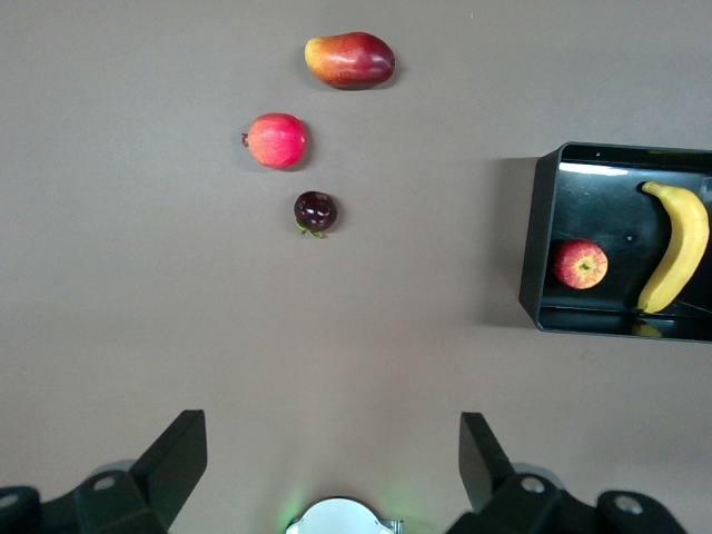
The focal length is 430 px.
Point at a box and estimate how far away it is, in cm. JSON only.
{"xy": [536, 245], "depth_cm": 58.8}
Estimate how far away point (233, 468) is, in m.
0.736
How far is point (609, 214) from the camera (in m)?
0.632
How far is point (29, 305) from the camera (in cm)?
70.1
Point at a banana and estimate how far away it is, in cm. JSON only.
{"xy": [676, 245], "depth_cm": 60.5}
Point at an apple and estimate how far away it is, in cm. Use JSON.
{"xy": [581, 264], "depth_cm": 58.1}
